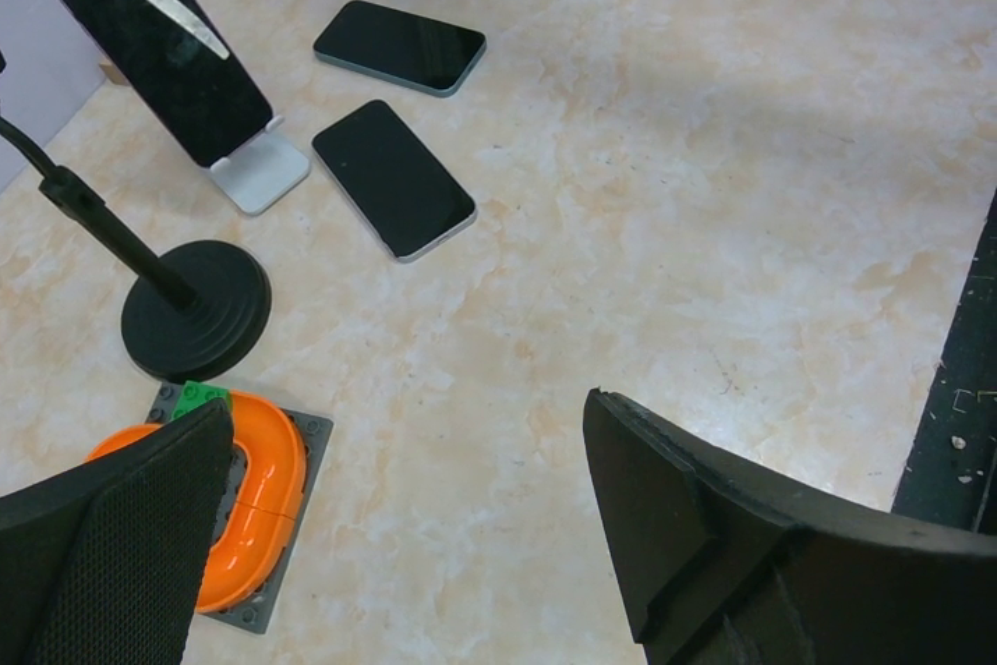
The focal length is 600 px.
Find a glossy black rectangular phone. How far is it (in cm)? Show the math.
Pixel: (194, 85)
Opposite edges: (132, 87), (193, 36)
Span in the image = √((193 - 132)² + (87 - 36)²) = 80 px
Physical span ≈ 5.5 cm
Distance = focal length · physical span / span in the image = 600 · 5.5 / 80 = 41.2 cm
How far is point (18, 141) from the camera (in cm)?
28.4
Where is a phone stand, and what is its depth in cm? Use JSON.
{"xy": [198, 299], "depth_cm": 42.9}
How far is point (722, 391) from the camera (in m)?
0.35
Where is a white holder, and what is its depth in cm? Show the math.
Pixel: (264, 169)
Opposite edges: (227, 195), (293, 146)
Span in the image = √((293 - 227)² + (195 - 146)²) = 82 px
Physical span ≈ 6.7 cm
Distance = focal length · physical span / span in the image = 600 · 6.7 / 82 = 49.0 cm
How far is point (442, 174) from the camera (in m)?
0.45
